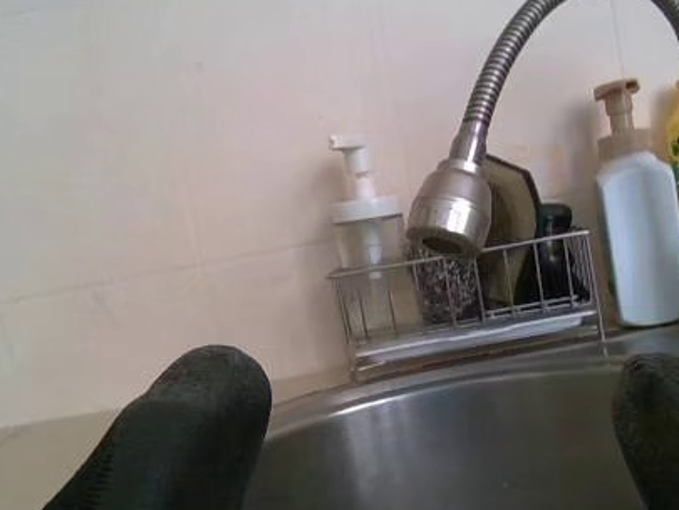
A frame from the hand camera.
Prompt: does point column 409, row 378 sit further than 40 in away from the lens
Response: No

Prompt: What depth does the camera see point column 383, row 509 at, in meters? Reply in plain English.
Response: Relative to the camera, point column 383, row 509 sits at a depth of 0.46 m.

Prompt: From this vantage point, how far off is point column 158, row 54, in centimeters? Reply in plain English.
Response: Along the camera's viewing axis, point column 158, row 54 is 59 cm out.

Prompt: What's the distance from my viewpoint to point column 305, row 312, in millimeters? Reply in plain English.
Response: The range from the camera to point column 305, row 312 is 590 mm.

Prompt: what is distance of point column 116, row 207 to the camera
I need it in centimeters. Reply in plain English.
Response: Along the camera's viewing axis, point column 116, row 207 is 60 cm out.

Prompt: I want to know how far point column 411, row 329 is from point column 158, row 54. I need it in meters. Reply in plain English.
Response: Measured point to point, point column 411, row 329 and point column 158, row 54 are 0.31 m apart.

